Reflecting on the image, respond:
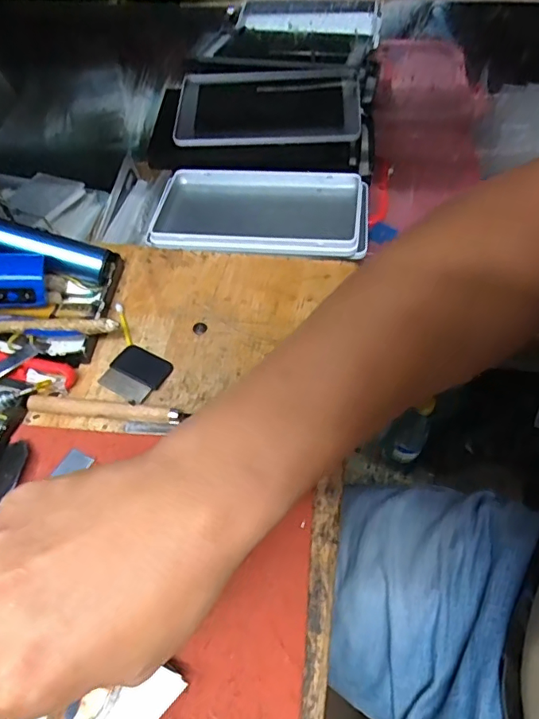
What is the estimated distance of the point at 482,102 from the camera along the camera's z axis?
567mm

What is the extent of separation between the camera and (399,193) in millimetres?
512

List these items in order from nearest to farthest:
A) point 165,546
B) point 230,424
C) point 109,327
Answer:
point 165,546
point 230,424
point 109,327

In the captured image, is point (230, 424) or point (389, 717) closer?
point (230, 424)

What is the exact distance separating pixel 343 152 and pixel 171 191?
170 millimetres

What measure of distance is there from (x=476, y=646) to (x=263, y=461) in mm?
288

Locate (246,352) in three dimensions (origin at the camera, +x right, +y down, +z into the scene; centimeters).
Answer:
(-1.7, -0.5, 37.5)

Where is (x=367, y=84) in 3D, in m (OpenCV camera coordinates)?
(0.112, -0.313, 0.586)

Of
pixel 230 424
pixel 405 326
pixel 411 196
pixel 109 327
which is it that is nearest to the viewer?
pixel 230 424

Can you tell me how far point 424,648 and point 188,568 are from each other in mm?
322

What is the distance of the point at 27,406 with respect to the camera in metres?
0.346

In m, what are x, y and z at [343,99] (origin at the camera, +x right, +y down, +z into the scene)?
(0.071, -0.253, 0.500)

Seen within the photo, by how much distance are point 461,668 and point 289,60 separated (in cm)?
55.6

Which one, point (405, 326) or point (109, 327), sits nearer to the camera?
point (405, 326)

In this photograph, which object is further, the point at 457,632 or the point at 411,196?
the point at 411,196

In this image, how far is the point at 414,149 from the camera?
0.547 meters

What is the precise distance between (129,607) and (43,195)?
527 mm

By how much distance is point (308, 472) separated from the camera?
0.684 feet

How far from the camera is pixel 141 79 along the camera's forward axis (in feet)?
2.360

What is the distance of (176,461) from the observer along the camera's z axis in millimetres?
204

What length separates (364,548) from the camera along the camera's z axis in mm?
459

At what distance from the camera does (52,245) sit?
38.9 cm

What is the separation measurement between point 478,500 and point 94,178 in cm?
58.7
